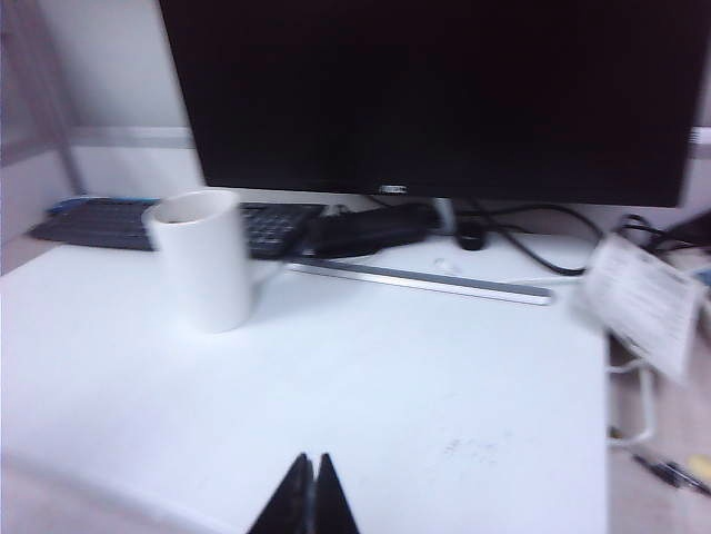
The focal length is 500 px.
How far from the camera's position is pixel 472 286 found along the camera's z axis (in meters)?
0.517

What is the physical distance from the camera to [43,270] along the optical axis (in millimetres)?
673

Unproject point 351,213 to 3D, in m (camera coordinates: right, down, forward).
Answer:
(-0.013, -0.067, 0.649)

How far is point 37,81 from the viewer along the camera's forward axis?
0.919 meters

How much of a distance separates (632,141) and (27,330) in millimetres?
628

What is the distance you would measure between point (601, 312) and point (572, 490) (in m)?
0.180

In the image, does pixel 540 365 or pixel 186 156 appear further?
pixel 186 156

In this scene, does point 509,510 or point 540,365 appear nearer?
point 509,510

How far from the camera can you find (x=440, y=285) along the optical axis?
0.530 meters

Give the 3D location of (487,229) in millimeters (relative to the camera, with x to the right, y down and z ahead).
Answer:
(155, -44, 624)

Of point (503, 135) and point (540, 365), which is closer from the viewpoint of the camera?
point (540, 365)

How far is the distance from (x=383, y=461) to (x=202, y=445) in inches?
5.40

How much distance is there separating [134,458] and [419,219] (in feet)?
1.304

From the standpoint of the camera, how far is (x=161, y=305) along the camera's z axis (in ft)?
1.857

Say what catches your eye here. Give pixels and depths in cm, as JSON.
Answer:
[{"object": "cup", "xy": [206, 261], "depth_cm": 46.6}]

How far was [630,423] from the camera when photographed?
1.377 feet

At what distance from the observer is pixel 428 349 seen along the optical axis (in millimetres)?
448

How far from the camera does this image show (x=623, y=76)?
1.356ft
